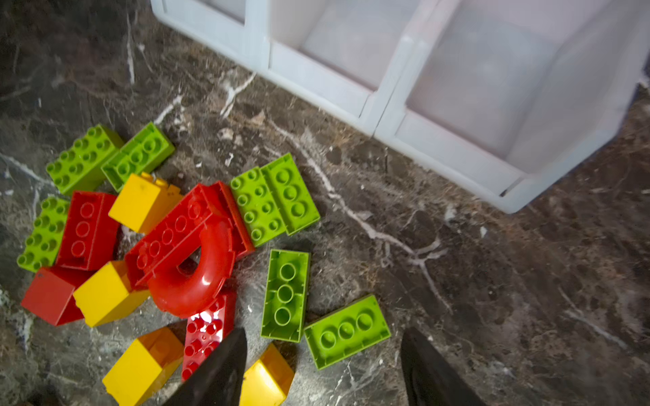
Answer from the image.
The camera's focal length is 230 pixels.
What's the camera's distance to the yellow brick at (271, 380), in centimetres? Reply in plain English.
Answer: Maybe 16.6 cm.
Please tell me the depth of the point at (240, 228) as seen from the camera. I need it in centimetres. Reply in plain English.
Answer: Somewhere near 19.4 cm.
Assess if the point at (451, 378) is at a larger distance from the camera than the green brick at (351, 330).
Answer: no
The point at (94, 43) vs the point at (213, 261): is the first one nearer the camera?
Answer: no
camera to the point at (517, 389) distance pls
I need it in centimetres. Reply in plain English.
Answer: The point at (517, 389) sits about 17.9 cm away.
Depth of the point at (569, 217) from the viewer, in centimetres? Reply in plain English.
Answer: 19.4 cm from the camera.
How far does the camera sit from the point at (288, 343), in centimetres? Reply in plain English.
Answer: 19.8 cm.
